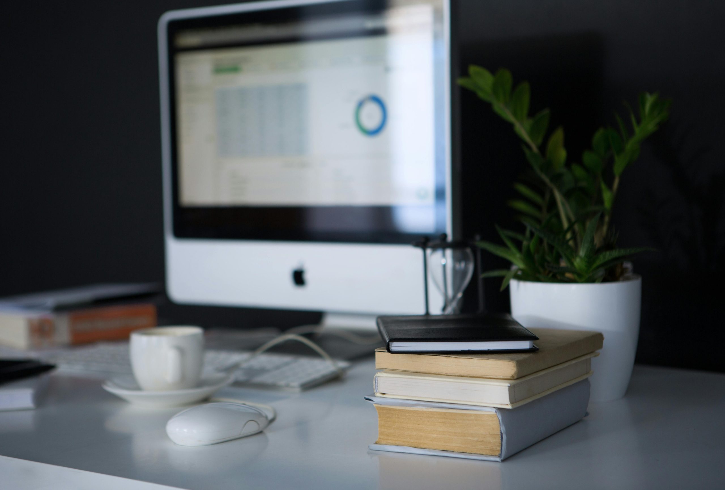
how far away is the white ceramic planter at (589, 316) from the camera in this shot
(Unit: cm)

Roughly 115.5 cm.

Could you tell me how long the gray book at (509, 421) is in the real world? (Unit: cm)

Roughly 21.1 cm.

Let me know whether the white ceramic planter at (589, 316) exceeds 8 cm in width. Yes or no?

Yes.

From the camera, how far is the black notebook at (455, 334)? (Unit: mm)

Roughly 1014 mm.

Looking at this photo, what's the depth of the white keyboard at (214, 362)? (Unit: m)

Roughly 1.371 m.

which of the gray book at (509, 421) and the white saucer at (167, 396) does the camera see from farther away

The white saucer.

